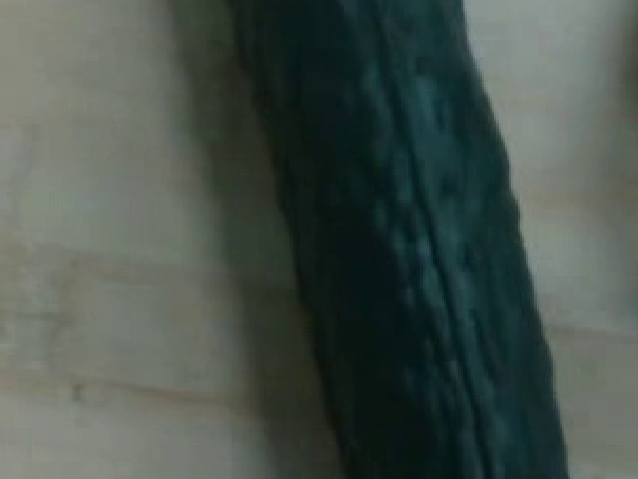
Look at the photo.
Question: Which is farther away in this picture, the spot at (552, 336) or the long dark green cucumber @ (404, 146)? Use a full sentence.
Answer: Ranking the spot at (552, 336) and the long dark green cucumber @ (404, 146) by depth, the farther comes out as the spot at (552, 336).

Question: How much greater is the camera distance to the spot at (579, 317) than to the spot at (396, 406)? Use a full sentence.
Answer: With the spot at (396, 406) set to zero depth, the spot at (579, 317) sits at 4.0 cm.

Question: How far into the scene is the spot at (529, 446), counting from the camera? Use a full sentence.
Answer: Looking through the camera, the spot at (529, 446) is about 19.0 cm away.

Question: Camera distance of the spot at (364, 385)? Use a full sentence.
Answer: In this image, the depth of the spot at (364, 385) is roughly 19.7 cm.

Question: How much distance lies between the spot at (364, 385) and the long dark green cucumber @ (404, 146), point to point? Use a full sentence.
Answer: Taking depth into account, the spot at (364, 385) and the long dark green cucumber @ (404, 146) are 3.7 cm apart.

